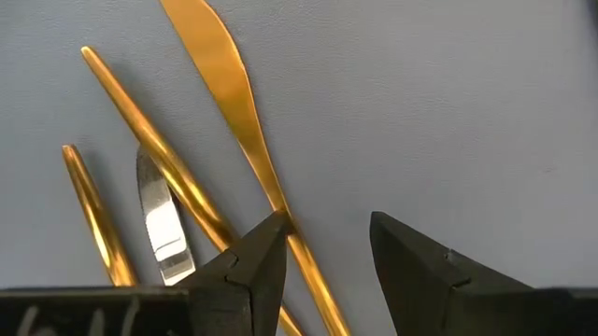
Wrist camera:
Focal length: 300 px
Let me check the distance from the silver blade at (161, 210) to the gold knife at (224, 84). 5.3 cm.
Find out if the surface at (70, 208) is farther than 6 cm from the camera Yes.
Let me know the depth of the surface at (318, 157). 11.1 cm.
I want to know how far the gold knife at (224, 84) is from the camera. 10.1 cm.
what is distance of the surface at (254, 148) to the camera 10.7 cm.
